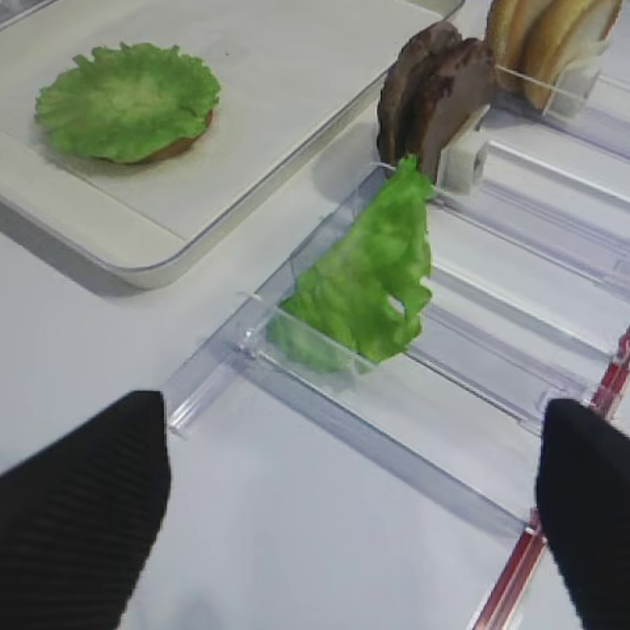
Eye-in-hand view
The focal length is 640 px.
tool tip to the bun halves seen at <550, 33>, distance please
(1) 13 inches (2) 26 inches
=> (1)
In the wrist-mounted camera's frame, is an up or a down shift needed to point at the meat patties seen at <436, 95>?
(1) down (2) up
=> (2)
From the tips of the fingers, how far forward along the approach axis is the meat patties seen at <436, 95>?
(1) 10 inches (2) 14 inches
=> (1)
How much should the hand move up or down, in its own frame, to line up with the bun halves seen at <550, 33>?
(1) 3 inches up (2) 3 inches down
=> (1)
